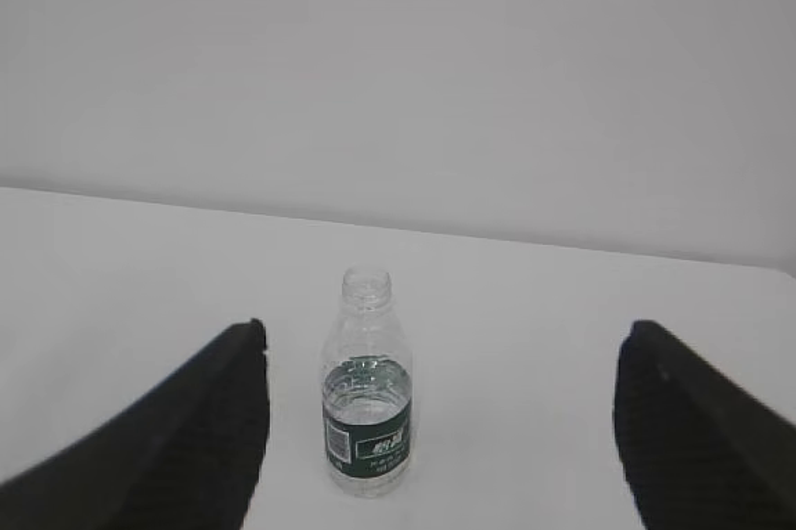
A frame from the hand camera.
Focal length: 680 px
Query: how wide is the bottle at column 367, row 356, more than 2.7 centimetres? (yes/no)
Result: yes
